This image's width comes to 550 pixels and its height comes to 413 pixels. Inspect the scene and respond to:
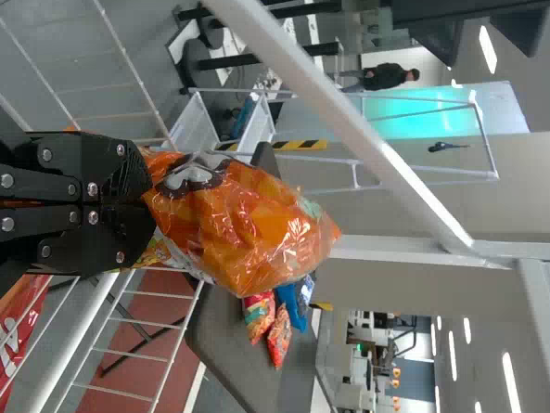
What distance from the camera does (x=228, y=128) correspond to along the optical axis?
2634 mm

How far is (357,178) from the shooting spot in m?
1.718

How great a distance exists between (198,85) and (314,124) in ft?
2.468

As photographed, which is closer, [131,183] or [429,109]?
[131,183]

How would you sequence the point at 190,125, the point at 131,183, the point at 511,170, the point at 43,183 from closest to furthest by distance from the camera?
the point at 43,183
the point at 131,183
the point at 511,170
the point at 190,125

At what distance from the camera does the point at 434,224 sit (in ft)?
0.844

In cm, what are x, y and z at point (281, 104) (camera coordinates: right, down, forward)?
(4.6, -72.8, 259.1)

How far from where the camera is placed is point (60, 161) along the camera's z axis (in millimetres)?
114

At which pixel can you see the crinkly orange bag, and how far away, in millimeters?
(242, 226), 135 millimeters

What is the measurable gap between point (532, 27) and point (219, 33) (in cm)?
176.7

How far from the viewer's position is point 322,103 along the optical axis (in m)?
0.208

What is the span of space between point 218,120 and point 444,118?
4.650ft

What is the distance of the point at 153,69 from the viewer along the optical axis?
1.846 m

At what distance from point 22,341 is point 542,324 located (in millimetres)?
357

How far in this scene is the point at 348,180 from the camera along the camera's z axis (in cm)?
172.0

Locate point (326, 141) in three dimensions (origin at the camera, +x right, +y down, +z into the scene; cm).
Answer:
(30.1, -37.7, 211.2)

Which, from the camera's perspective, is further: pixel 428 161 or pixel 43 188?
pixel 428 161

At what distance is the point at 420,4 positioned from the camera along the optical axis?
1.596m
